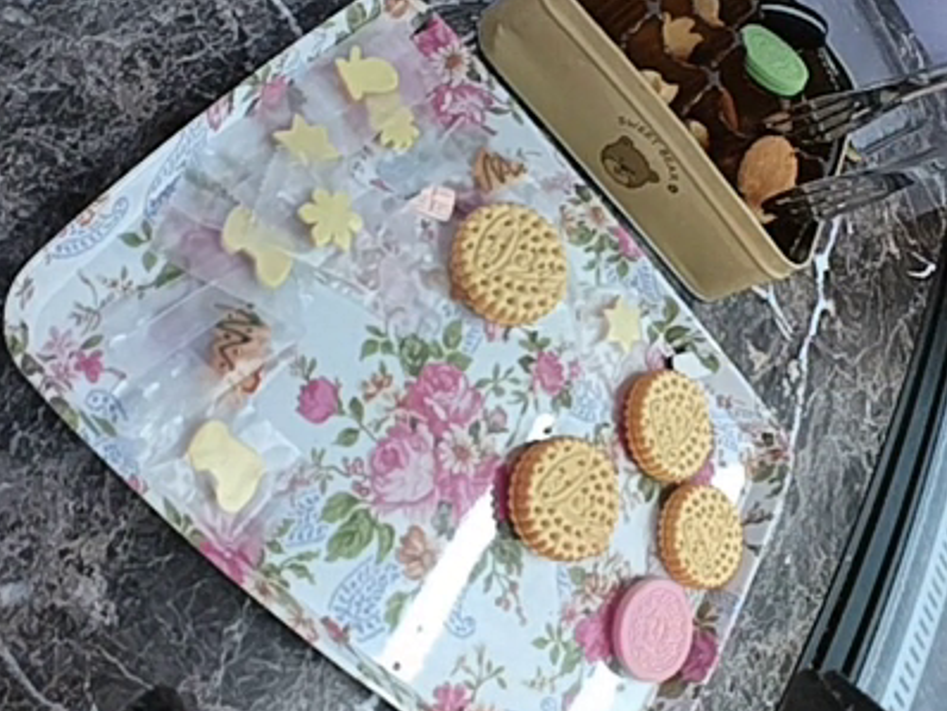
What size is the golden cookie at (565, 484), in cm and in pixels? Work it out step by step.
Actual size ~ 4.7 cm
Endpoints: (565, 438), (565, 560)
Size in pixels = 560 - 438 = 122 px
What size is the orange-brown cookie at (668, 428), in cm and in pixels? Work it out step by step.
Actual size ~ 4.7 cm
Endpoints: (668, 372), (668, 481)
Size in pixels = 481 - 372 = 109 px
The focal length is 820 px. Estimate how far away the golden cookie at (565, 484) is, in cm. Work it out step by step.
Depth = focal length * actual size / size in pixels = 820 * 4.7 / 122 = 31.6 cm
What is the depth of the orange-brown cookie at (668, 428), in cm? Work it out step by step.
Depth = focal length * actual size / size in pixels = 820 * 4.7 / 109 = 35.4 cm
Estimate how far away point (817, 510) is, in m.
0.408
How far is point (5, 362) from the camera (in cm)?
21.2
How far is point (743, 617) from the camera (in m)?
0.356
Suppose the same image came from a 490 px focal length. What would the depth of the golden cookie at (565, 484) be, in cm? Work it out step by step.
Depth = focal length * actual size / size in pixels = 490 * 4.7 / 122 = 18.9 cm
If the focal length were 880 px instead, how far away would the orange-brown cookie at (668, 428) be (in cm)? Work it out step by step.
Depth = focal length * actual size / size in pixels = 880 * 4.7 / 109 = 37.9 cm
